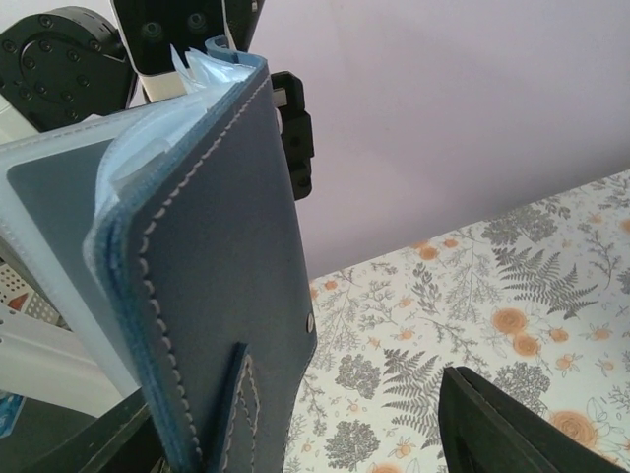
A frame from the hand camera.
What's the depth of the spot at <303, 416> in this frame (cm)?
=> ~52.8 centimetres
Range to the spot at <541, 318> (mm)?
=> ~523 millimetres
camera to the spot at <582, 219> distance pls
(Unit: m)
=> ~0.628 metres
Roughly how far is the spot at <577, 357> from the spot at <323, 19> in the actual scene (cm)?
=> ~50.4 centimetres
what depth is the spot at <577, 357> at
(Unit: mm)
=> ~471 millimetres
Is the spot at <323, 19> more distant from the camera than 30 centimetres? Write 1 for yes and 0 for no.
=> 1
